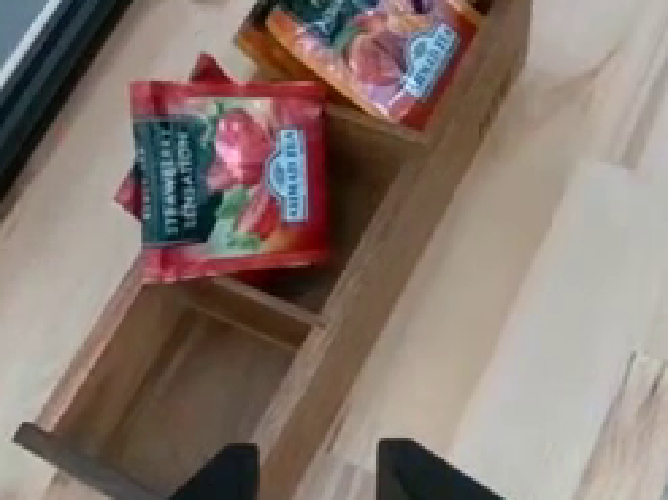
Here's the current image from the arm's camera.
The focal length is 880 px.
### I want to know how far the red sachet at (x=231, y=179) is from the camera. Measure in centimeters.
around 30.1 cm

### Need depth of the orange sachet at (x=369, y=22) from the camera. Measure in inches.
around 12.9 in

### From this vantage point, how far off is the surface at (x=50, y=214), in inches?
around 15.1 in

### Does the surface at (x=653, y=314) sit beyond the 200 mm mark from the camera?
yep

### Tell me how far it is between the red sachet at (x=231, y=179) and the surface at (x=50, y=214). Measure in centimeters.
around 12.3 cm

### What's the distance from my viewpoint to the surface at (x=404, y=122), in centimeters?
around 32.6 cm

